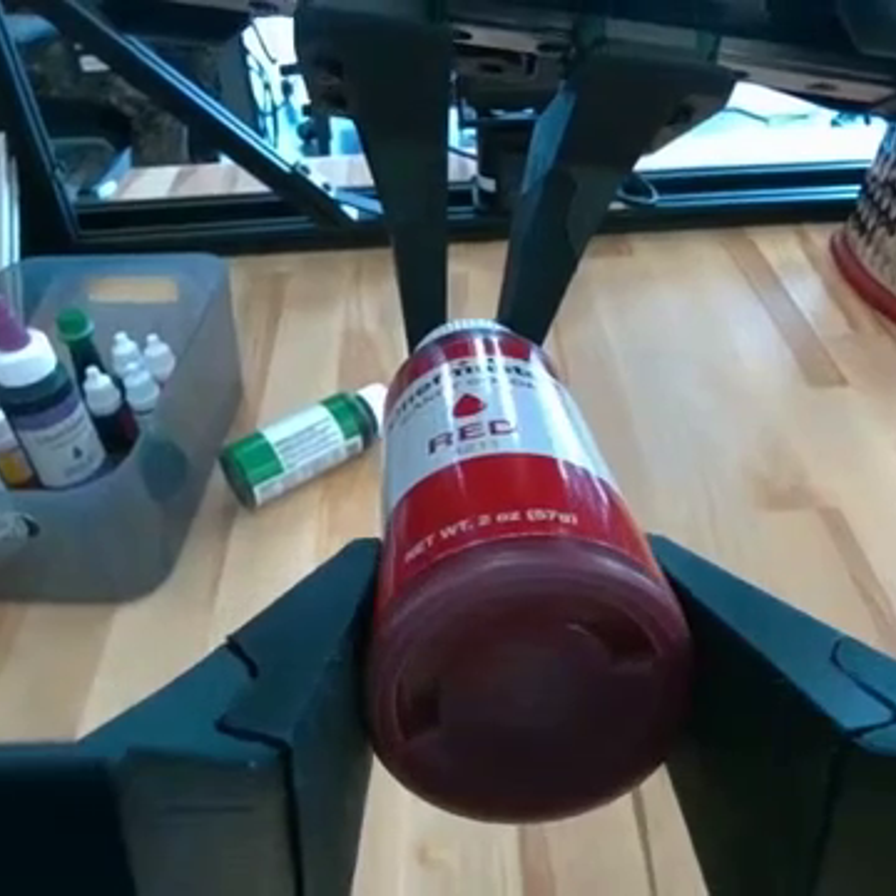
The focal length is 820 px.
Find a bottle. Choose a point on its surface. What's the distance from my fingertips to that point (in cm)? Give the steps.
Where the fingertips would meet: at (525, 578), depth: about 10.9 cm
Bottle: at (528, 675), depth: about 8.3 cm
Ahead = object depth - fingertip depth = 8.3 - 10.9 = -2.6 cm
Right of the fingertips: about -0.2 cm
Down from the fingertips: about 0.6 cm
Distance = sqrt(ahead^2 + right^2 + down^2) = sqrt((-2.6)^2 + (-0.2)^2 + 0.6^2) = 2.7 cm
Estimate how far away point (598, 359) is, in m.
0.508
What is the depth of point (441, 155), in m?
0.160
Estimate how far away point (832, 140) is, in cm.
68.7
